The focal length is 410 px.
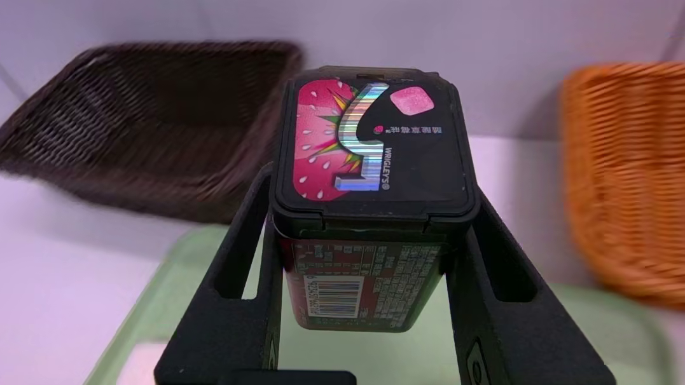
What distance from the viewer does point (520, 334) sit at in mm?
69

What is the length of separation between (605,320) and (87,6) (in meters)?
0.58

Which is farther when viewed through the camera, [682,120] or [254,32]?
[254,32]

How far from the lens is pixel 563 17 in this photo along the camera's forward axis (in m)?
0.32

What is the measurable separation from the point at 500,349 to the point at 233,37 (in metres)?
0.43

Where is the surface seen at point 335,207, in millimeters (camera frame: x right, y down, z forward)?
(-1, 3, 81)

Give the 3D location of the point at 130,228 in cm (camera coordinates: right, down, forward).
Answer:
(-22.3, 3.8, 42.1)

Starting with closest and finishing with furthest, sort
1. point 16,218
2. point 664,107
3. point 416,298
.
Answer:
point 416,298, point 664,107, point 16,218

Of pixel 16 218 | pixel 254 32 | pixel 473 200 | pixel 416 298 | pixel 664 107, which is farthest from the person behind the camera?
pixel 16 218

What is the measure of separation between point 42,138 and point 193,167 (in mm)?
164

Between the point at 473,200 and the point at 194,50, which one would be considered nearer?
the point at 473,200

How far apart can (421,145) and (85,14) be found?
52.6cm

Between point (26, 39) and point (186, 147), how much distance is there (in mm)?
281

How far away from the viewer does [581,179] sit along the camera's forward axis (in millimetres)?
261

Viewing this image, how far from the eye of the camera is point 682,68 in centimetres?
31.8

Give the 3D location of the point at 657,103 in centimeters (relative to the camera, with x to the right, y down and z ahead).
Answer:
(24.5, -7.0, 33.1)

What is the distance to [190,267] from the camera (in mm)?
374

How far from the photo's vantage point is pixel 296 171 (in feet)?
0.28

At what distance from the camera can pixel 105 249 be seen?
1.333ft

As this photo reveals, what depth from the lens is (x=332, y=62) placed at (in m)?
0.42

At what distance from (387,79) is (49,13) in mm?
556

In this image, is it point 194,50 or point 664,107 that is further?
point 194,50

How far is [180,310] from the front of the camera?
34.5cm
